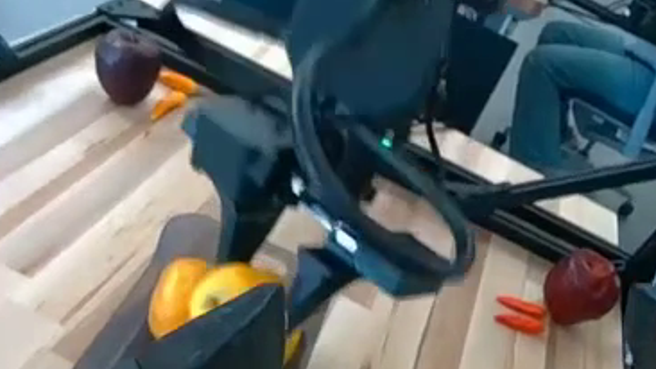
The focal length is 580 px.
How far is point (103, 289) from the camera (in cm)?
47.3
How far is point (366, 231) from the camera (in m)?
0.285
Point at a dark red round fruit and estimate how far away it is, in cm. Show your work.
Position in the image: (126, 49)
Edge pixels: (128, 31), (128, 104)
Apparent size = 104 - 31 = 73 px
Real size ≈ 7.7 cm
Distance = focal length * real size / apparent size = 580 * 7.7 / 73 = 61.2 cm
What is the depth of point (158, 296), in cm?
43.1
